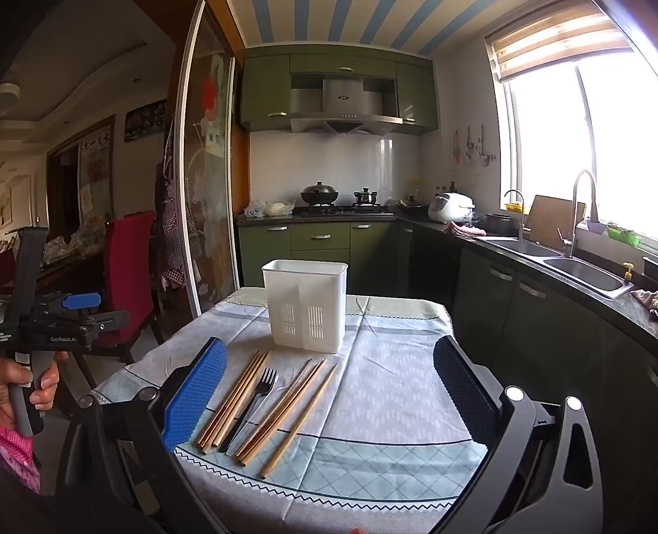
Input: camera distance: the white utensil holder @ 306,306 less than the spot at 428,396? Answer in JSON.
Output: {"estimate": false}
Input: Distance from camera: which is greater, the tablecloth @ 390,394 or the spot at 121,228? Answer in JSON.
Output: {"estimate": "spot at 121,228"}
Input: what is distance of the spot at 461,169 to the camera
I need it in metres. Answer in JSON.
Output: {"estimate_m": 1.768}
